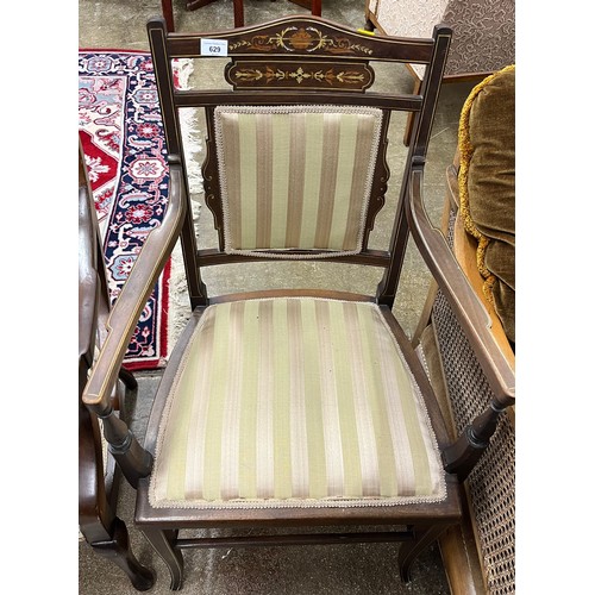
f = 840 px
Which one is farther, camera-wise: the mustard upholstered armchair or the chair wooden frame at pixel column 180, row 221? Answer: The mustard upholstered armchair
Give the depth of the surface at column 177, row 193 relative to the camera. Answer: 1.40 m
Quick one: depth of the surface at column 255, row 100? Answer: 1.34 m
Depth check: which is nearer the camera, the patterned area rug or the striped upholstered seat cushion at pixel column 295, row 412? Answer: The striped upholstered seat cushion
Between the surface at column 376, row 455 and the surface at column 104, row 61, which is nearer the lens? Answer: The surface at column 376, row 455
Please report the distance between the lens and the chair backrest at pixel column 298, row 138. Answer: 1.37 m
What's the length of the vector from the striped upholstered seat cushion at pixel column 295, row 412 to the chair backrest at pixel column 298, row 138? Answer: 0.44 m
